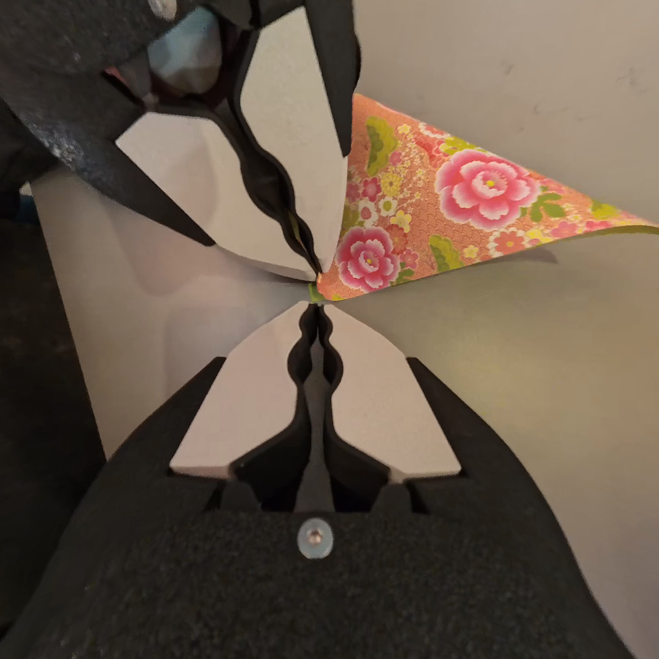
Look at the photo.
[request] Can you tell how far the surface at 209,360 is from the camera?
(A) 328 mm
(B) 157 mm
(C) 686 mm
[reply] B
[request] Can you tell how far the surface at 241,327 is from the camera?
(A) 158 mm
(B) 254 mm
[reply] A
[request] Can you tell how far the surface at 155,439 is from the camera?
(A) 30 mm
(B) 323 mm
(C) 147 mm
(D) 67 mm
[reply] D
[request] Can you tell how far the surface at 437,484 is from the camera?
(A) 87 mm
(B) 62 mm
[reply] B
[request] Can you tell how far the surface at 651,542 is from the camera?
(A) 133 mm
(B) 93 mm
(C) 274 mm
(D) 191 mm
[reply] A
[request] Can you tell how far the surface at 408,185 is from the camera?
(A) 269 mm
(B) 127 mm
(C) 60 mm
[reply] B
